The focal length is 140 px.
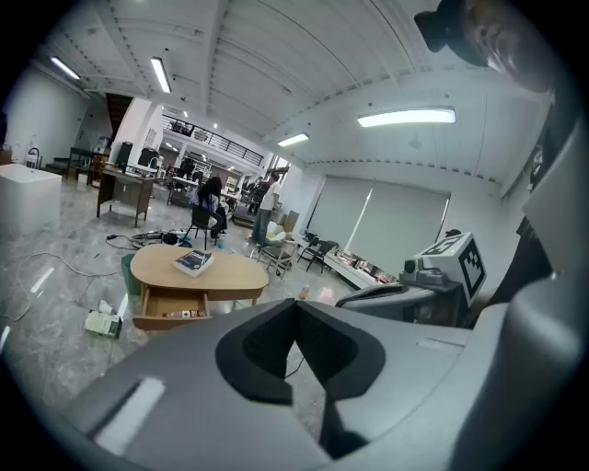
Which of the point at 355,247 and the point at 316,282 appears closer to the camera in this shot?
the point at 316,282

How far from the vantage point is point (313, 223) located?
4.607 m

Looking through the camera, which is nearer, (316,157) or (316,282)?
(316,282)

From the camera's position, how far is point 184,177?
3.665 metres

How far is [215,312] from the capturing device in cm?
106.1

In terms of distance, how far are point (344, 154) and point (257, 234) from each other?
10.021 feet

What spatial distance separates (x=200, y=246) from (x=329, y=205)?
3617 millimetres

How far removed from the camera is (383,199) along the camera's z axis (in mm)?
2992

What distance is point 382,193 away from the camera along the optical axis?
9.919 feet

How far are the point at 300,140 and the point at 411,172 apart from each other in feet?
8.308

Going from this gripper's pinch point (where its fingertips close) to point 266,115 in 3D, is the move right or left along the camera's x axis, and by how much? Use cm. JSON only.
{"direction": "left", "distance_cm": 64.9}

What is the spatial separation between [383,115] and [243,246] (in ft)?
10.141

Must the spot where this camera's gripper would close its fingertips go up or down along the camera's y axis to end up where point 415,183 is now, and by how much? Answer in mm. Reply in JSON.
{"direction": "up", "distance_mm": 1099}

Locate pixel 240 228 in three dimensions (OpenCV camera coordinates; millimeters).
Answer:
(-1520, -140, 3859)

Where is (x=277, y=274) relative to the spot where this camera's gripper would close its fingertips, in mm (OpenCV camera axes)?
(-273, 630, 2130)

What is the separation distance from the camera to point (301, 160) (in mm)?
4929

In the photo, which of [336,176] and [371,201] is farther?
[336,176]

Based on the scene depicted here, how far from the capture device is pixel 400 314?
10.2 centimetres

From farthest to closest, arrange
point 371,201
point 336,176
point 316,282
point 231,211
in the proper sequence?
1. point 336,176
2. point 231,211
3. point 371,201
4. point 316,282

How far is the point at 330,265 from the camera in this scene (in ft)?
11.345

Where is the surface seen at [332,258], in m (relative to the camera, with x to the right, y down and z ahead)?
(0.999, 0.629, 3.444)

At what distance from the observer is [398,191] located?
271.1 cm

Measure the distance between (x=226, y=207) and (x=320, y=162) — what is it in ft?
11.288

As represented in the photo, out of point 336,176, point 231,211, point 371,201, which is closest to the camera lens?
point 371,201

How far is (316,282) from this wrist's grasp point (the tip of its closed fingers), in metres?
2.572

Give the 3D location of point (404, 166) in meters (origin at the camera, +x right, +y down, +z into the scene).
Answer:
(2.438, -1.485, 2.403)

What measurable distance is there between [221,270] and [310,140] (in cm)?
370.0
